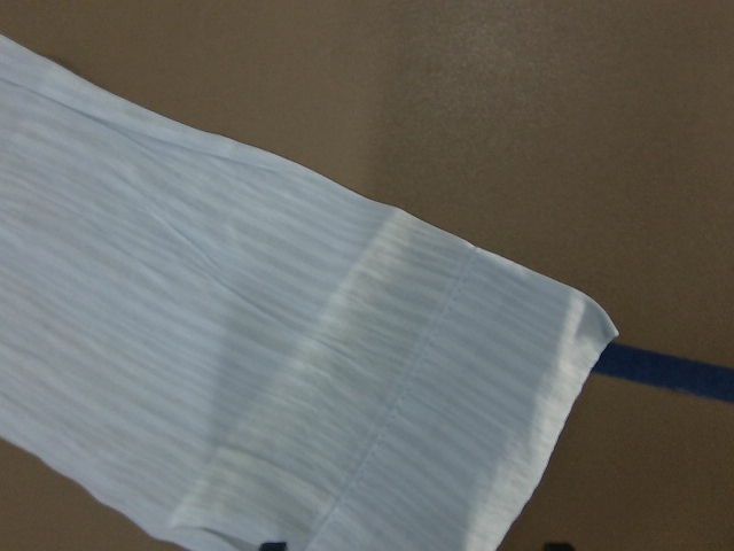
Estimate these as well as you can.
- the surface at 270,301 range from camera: 16.8 cm
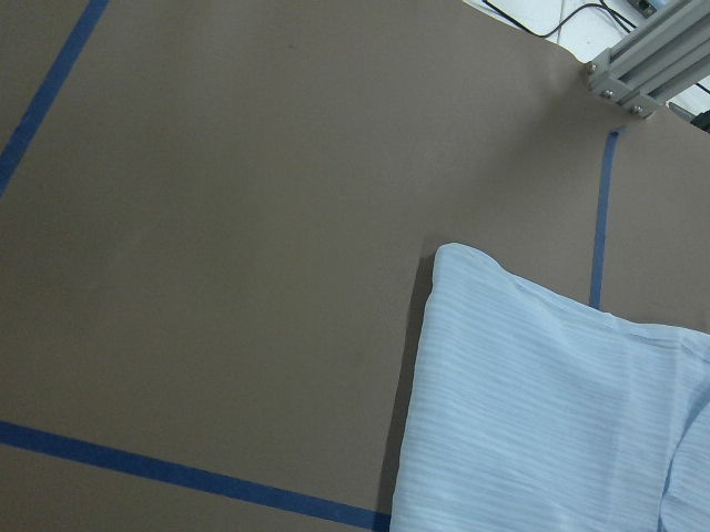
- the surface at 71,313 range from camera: 27.1 cm
